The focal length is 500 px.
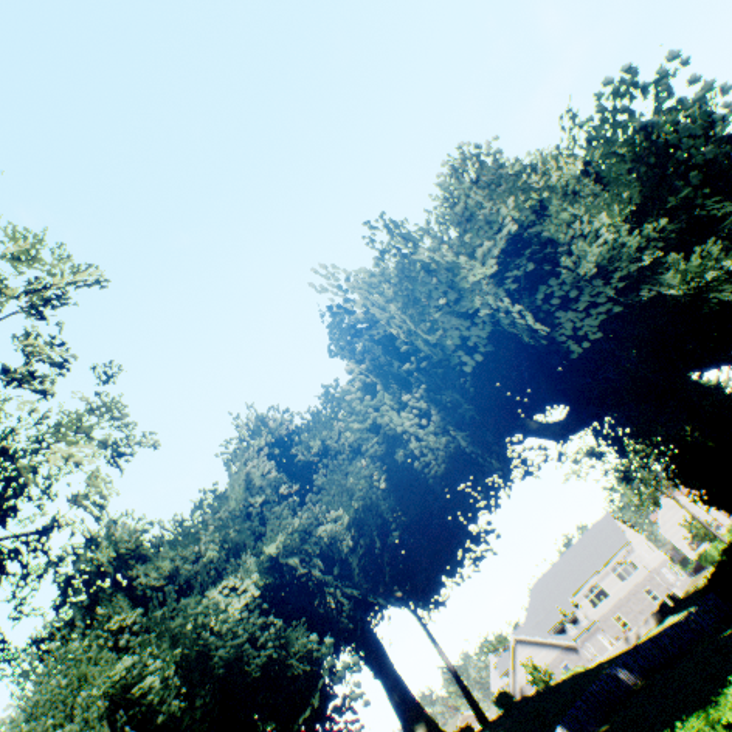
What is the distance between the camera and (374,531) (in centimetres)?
3901

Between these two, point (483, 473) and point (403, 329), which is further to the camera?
point (483, 473)

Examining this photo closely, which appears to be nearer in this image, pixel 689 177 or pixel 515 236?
pixel 515 236

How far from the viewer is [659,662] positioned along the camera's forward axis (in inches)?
1200

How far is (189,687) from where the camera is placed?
25.4 metres

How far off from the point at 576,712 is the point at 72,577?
24.4m

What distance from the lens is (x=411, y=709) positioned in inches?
1522

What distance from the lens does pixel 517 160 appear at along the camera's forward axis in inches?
1232

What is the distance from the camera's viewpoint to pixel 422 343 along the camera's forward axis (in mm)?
18405

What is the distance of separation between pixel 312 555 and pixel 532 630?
43416mm

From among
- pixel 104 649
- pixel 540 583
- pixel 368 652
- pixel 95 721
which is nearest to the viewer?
pixel 95 721

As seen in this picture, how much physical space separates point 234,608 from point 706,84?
30.1 metres

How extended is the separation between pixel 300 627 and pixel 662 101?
30.5 m

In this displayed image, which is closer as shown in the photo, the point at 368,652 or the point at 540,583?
the point at 368,652

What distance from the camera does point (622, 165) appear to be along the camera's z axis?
20.6 m

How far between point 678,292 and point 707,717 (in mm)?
13336

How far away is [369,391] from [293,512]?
1905cm

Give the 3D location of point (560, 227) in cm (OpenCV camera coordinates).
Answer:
(764, -560, 2038)

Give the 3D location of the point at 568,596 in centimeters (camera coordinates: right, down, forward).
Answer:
(2578, 2958, 6943)

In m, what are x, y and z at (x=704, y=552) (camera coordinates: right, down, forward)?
(50.75, 27.93, 82.96)

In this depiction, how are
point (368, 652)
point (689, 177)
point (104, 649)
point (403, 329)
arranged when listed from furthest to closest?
point (368, 652) > point (104, 649) > point (689, 177) > point (403, 329)

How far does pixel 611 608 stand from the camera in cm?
6662

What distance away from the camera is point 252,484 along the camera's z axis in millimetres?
35375
